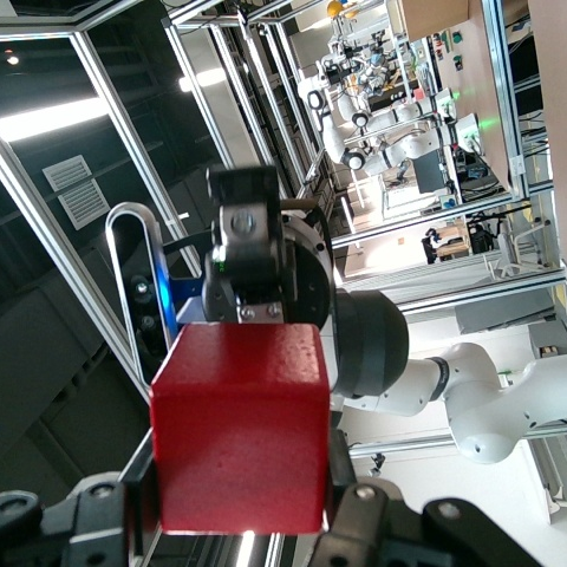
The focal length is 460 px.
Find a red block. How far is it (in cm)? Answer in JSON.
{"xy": [238, 390], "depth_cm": 12.5}
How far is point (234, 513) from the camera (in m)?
0.132
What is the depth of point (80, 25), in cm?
136.1
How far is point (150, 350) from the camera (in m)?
0.226
